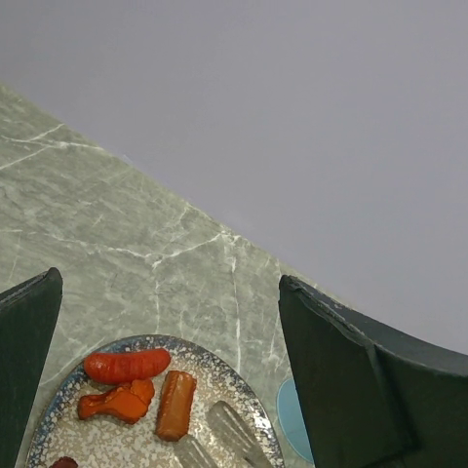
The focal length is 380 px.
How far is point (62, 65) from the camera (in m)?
0.523
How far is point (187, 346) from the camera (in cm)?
43.7
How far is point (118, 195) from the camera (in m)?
0.545
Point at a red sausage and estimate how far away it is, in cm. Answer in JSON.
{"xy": [105, 368], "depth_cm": 35.0}
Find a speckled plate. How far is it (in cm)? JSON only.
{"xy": [101, 443], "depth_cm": 33.6}
